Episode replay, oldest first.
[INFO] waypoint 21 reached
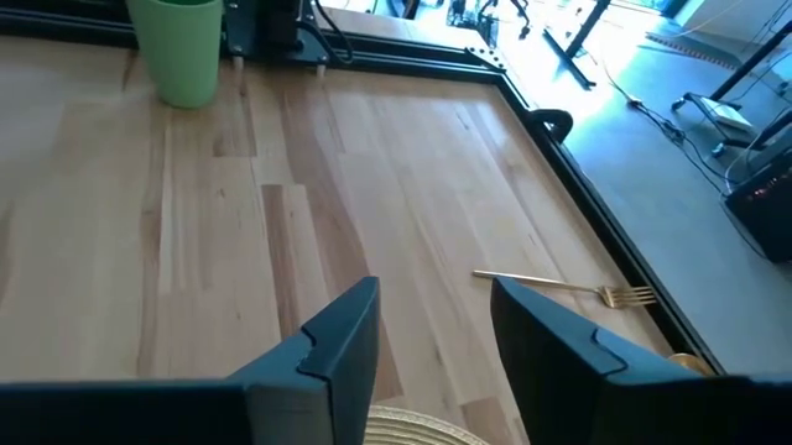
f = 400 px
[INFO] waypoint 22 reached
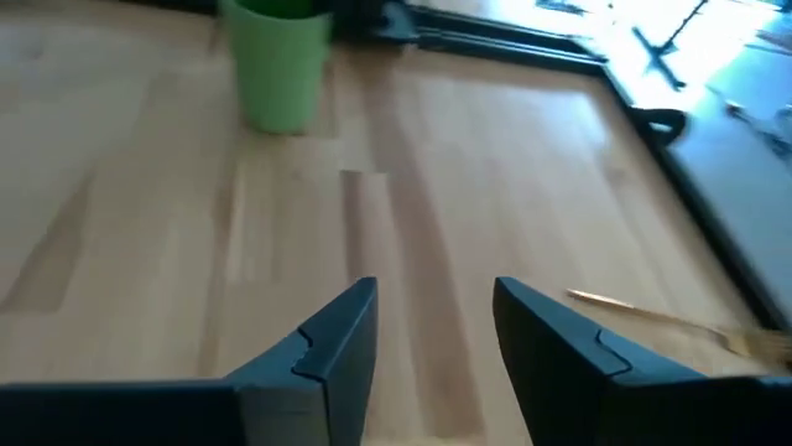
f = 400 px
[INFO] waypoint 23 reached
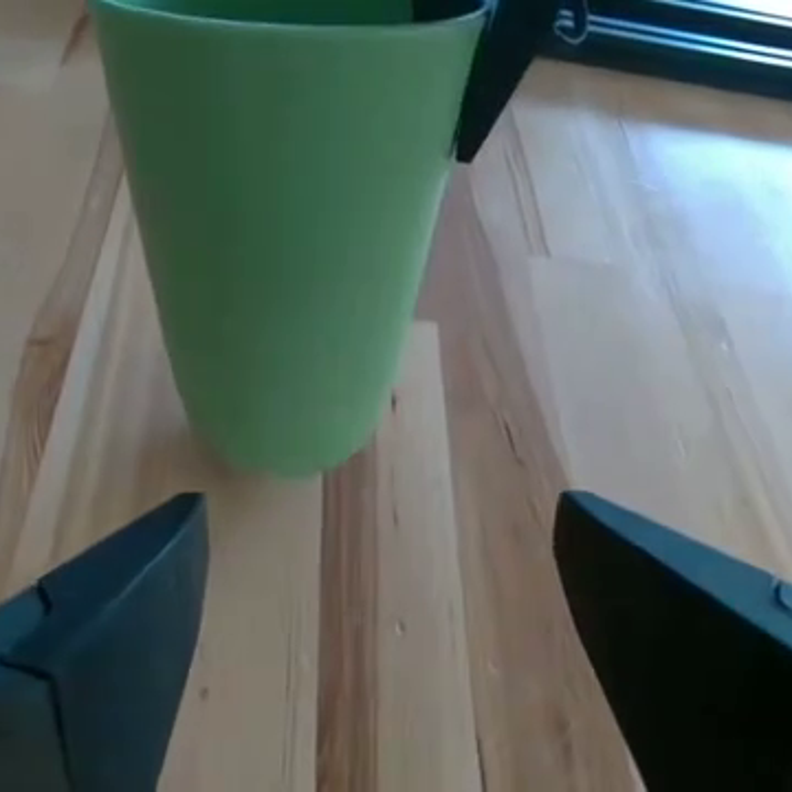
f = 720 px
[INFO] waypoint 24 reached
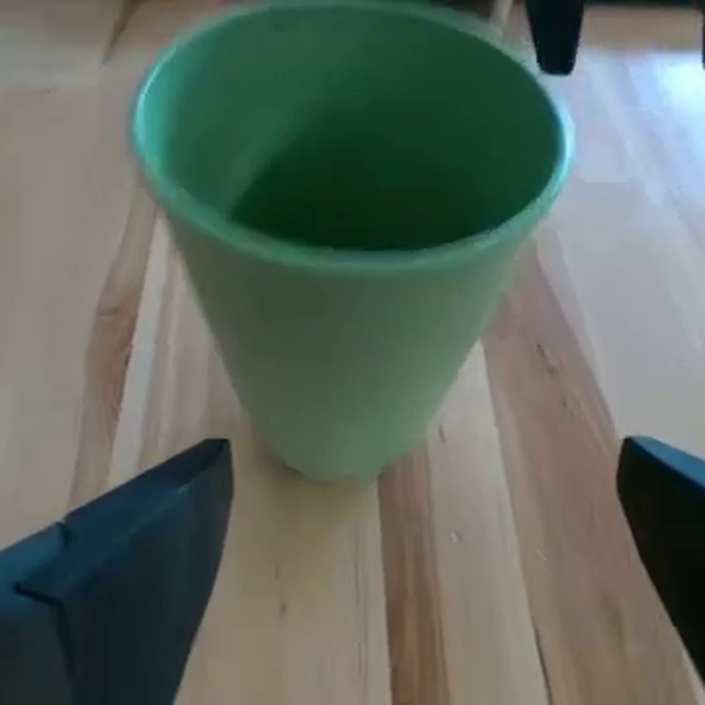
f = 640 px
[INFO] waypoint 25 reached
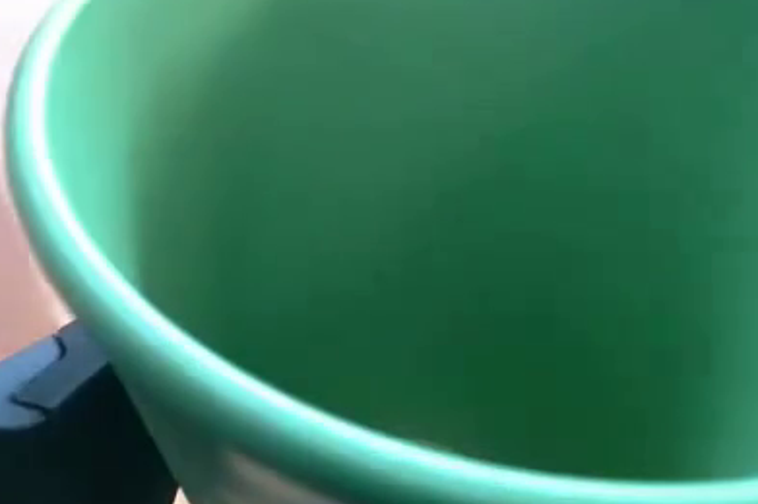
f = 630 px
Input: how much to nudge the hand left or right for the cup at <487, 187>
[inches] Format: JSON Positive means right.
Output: {"right_in": 0.3}
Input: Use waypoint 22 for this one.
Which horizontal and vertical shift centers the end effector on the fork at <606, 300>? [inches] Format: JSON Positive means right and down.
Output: {"right_in": 6.8, "down_in": 5.4}
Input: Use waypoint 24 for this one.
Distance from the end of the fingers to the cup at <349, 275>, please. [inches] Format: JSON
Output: {"answer_in": 1.4}
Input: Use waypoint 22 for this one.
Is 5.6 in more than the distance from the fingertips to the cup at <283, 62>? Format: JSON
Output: {"answer": false}
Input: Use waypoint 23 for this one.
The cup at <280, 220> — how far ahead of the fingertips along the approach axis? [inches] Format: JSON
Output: {"answer_in": 2.3}
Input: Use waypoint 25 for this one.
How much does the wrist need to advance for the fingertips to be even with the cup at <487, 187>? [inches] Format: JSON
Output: {"answer_in": 0.4}
